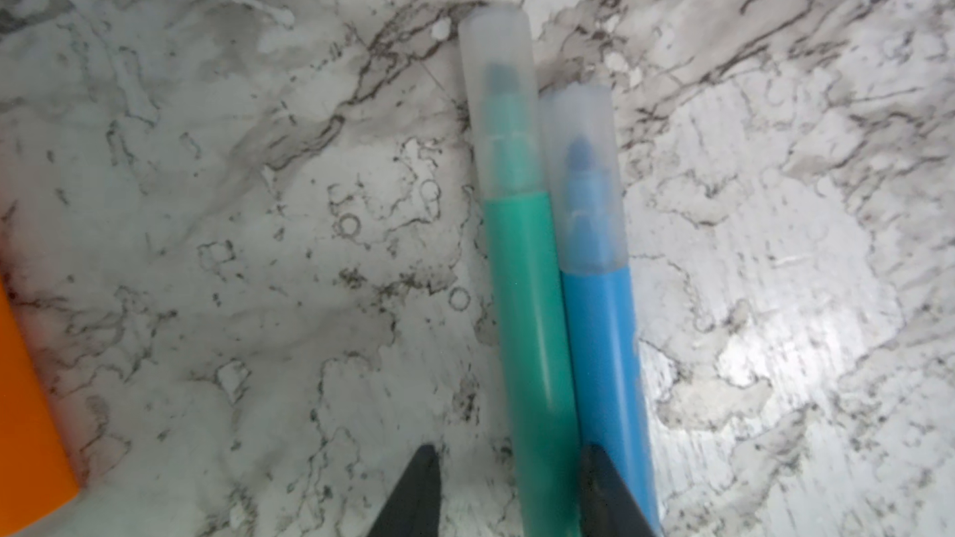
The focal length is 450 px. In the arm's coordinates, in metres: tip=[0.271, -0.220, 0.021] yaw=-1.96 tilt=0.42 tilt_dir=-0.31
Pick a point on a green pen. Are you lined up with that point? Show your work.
Green pen: at (532, 331)
Going straight down, the gripper lands at: (506, 452)
Error right in the image ≈ 0.005 m
Error up in the image ≈ 0.027 m
Image right, in the arm's axes = (cos(yaw), sin(yaw)) = (cos(-1.96), sin(-1.96)) = (-0.379, -0.925)
Image up, in the arm's axes = (-sin(yaw), cos(yaw)) = (0.925, -0.379)
Move = error right × image right + error up × image up = 0.005 × (-0.379, -0.925) + 0.027 × (0.925, -0.379) = (0.023, -0.015) m
Target = tip + move = (0.271, -0.220) + (0.023, -0.015) = (0.294, -0.235) m
Length of the move = √(0.023² + (-0.015)²) = 0.027 m
Lined up (within 0.02 m)? 0.027 ≥ 0.02, so no
